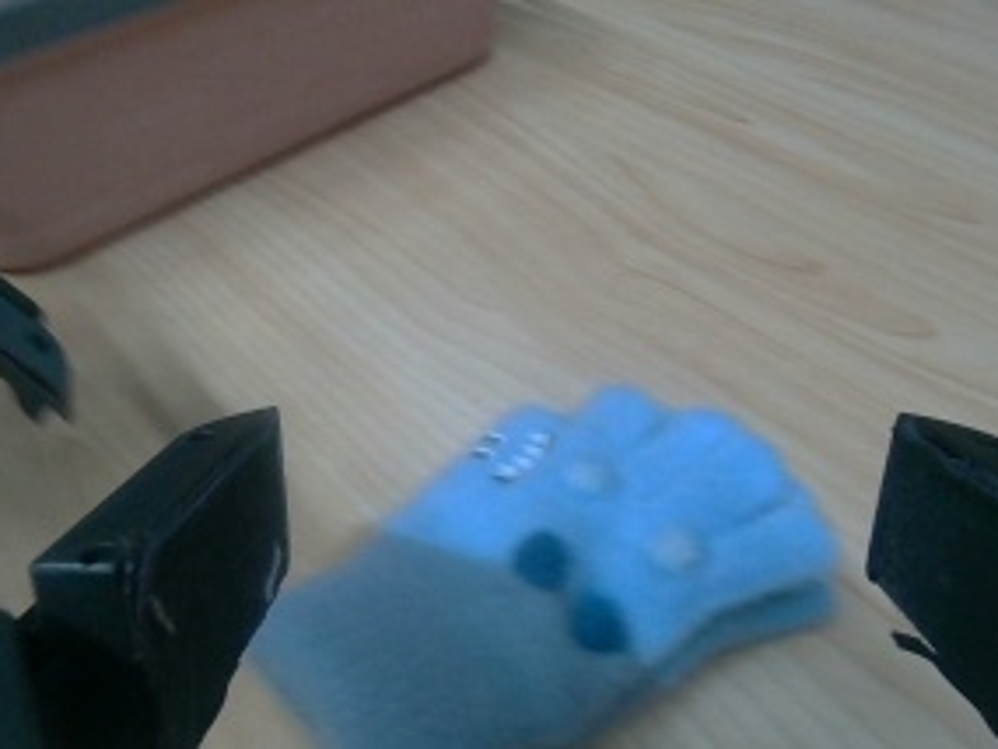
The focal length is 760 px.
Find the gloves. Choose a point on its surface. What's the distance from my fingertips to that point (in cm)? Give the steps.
Where the fingertips would meet: pixel (563, 463), depth ≈ 11.2 cm
Gloves: pixel (604, 565), depth ≈ 18.1 cm
Forward = object depth − fingertip depth = 18.1 − 11.2 = 6.9 cm
Right of the fingertips ≈ 1.5 cm
Down from the fingertips ≈ 2.8 cm
Distance = √(forward² + right² + down²) = √(6.9² + 1.5² + 2.8²) = 7.6 cm
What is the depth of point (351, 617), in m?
0.174
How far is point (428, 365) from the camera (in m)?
0.244
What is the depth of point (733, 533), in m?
0.187
